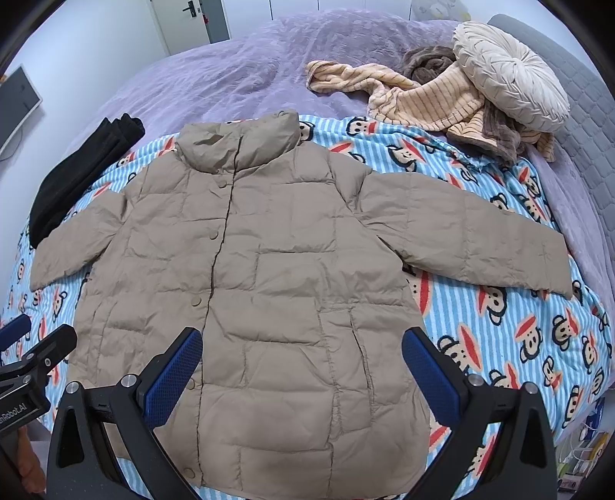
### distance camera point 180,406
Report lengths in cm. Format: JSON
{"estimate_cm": 21.4}

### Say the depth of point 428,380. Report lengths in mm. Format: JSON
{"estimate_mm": 78}

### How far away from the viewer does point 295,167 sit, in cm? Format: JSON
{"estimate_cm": 35.8}

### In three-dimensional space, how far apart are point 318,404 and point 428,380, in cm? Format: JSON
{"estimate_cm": 17.3}

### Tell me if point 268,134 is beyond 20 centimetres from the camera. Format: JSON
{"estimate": true}

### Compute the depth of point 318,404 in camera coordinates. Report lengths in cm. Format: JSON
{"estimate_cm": 21.5}

